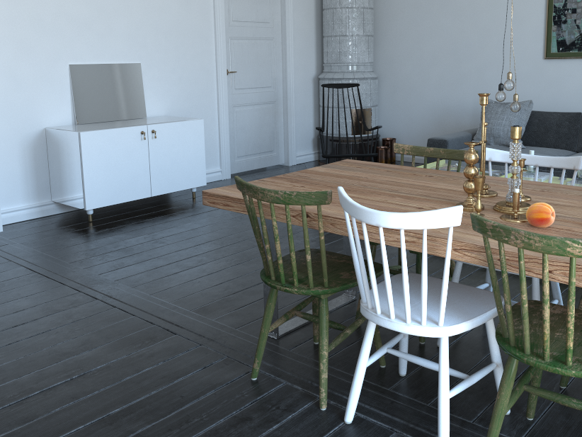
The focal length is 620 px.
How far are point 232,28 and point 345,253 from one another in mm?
3954

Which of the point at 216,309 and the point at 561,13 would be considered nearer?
the point at 216,309

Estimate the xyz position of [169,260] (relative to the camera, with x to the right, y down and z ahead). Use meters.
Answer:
(-0.78, 0.26, 4.07)

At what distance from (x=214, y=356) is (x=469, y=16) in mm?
5213

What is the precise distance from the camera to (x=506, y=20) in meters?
6.29

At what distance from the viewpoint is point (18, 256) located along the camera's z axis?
13.9 feet

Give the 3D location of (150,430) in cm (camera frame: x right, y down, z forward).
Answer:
(-49, 73, 227)

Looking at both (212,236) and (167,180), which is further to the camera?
(167,180)

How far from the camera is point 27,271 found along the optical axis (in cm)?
394

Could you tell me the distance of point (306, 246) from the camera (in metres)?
2.22

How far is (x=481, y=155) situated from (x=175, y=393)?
1.51m

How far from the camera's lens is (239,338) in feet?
9.59

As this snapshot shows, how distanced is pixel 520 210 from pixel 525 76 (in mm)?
4641

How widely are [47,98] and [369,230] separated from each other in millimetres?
3906

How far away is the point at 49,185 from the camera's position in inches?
207

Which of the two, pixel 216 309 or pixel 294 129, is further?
pixel 294 129

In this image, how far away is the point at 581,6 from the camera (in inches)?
227

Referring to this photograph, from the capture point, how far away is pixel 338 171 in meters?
3.05

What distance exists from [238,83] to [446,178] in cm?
425

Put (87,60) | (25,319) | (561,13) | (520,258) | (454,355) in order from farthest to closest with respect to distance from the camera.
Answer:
(561,13) → (87,60) → (25,319) → (454,355) → (520,258)

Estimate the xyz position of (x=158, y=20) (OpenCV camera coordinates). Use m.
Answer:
(-1.24, -1.85, 5.75)

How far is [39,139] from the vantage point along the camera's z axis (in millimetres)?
5134

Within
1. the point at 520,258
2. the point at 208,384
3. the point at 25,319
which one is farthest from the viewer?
the point at 25,319
